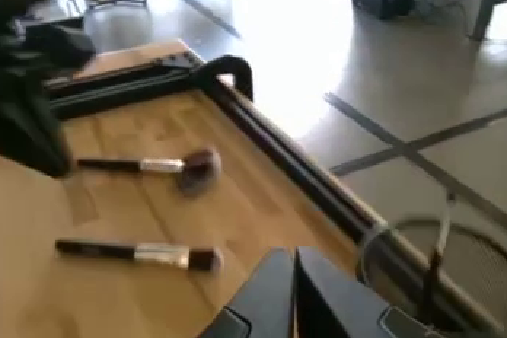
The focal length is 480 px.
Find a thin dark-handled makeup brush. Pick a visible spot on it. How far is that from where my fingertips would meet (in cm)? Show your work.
Where the fingertips would meet: at (302, 271), depth ≈ 10.9 cm
Thin dark-handled makeup brush: at (203, 260), depth ≈ 38.7 cm
Ahead = object depth - fingertip depth = 38.7 - 10.9 = 27.8 cm
Right of the fingertips ≈ -5.4 cm
Down from the fingertips ≈ 3.8 cm
Straight-line distance = √(ahead² + right² + down²) = √(27.8² + (-5.4)² + 3.8²) = 28.6 cm
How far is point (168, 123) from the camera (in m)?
0.572
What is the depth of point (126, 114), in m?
0.590
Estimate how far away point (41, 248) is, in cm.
40.9
